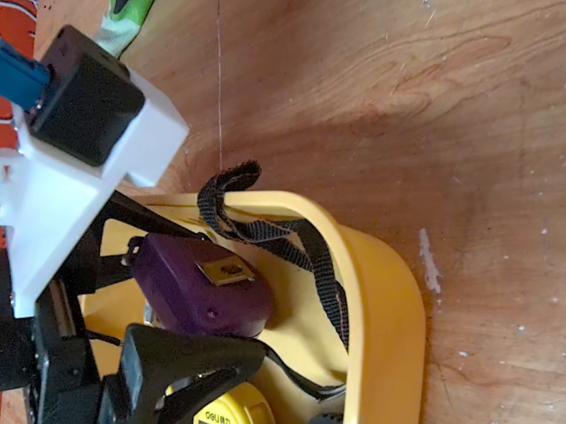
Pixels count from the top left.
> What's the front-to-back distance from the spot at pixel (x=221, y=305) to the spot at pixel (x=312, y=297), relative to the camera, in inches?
Around 1.3 inches deeper.
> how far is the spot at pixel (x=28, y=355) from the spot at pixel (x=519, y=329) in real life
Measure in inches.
Around 8.2 inches, point to point.
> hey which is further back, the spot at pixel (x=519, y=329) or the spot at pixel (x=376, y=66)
That would be the spot at pixel (x=376, y=66).
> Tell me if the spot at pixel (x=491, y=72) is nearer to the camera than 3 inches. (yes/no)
No
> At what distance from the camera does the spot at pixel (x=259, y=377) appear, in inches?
Roughly 10.4 inches.
